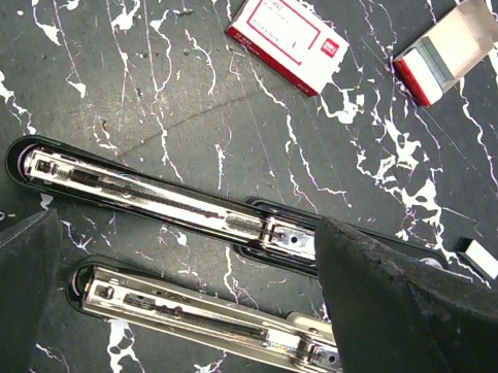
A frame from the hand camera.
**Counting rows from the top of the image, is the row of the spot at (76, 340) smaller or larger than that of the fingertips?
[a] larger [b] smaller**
a

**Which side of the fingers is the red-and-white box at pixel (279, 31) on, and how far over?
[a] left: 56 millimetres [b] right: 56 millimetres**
b

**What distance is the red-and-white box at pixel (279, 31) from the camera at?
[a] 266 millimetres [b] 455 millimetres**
a

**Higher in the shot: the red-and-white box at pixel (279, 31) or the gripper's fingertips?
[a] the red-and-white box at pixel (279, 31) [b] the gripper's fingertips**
a

